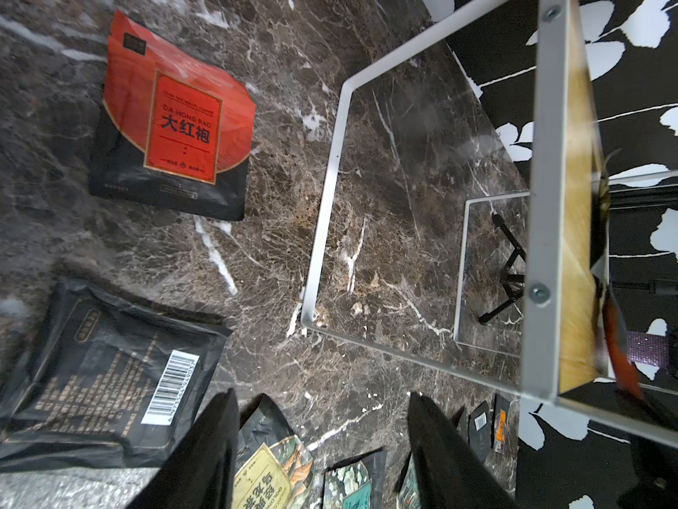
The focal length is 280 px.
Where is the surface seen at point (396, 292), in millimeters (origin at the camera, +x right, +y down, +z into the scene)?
(63, 38, 318)

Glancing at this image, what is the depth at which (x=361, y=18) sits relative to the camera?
276mm

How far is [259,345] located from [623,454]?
837mm

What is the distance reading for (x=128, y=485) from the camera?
0.149 meters

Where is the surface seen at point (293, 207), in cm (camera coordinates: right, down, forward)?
(-3.6, -3.5, 22.1)

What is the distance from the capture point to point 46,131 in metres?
0.125

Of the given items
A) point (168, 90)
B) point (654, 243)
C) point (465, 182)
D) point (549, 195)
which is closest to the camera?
point (549, 195)

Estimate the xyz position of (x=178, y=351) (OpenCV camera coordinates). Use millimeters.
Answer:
(-90, 51, 160)

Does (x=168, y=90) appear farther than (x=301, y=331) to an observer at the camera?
No

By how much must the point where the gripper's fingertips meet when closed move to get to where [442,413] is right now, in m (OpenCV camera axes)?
(0.029, -0.008, -0.018)

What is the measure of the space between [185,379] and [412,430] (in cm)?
13.6

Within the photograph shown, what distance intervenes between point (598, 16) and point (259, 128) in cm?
47.8

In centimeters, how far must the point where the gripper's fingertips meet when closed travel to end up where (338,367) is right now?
16.6

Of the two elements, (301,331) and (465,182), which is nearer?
(301,331)

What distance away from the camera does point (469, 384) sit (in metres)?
0.463

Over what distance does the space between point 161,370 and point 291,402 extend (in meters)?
0.101

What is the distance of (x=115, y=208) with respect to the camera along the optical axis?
0.471ft

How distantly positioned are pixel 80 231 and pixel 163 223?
0.036 m

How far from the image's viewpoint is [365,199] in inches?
11.07

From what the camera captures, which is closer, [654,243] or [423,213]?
[423,213]

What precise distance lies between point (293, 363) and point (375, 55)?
289mm

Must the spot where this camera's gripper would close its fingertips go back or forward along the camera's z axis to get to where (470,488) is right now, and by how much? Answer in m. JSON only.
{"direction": "back", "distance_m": 0.041}

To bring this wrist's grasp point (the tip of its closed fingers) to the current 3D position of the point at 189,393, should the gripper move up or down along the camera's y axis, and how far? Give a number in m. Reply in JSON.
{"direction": "down", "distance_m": 0.027}

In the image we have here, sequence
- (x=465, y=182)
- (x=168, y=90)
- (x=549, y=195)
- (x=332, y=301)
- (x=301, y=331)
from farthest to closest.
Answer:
(x=465, y=182) > (x=332, y=301) > (x=301, y=331) > (x=168, y=90) > (x=549, y=195)

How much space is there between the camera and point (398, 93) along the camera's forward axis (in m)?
0.320

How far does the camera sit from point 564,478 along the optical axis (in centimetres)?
66.2

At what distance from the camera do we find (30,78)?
0.398 feet
